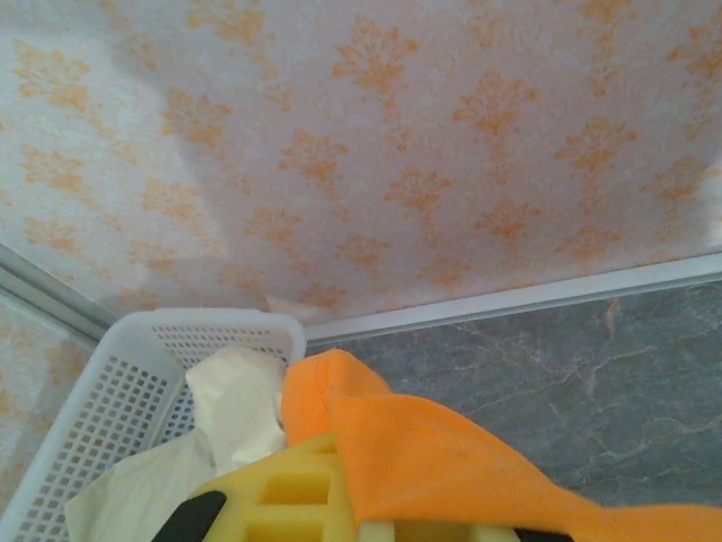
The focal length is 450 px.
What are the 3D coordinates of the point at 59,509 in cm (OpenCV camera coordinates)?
(-29.4, 23.6, 43.6)

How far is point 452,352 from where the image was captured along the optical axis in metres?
0.46

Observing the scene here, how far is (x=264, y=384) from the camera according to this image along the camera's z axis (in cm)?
33.6

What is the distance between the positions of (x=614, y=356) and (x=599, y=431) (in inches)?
2.85

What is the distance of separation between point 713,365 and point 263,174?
0.41 m

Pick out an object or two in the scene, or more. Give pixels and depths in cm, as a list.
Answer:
- patterned wall (372, 147): 35.0 cm
- basket (102, 418): 48.2 cm

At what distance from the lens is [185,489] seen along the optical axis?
0.41m

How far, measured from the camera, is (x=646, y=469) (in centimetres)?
34.9

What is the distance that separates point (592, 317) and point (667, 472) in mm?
143

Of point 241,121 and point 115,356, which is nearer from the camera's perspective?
point 241,121

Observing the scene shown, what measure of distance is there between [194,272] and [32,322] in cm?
19.3

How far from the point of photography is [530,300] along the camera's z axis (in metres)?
0.47

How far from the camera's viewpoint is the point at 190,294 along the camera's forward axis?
52.0 centimetres

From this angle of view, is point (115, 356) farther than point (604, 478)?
Yes

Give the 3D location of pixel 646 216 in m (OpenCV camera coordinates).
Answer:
(0.268, -0.051, 0.404)

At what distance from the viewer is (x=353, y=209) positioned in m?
0.41

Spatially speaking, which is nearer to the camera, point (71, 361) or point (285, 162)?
point (285, 162)

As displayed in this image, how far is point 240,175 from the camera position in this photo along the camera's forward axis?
37.5cm
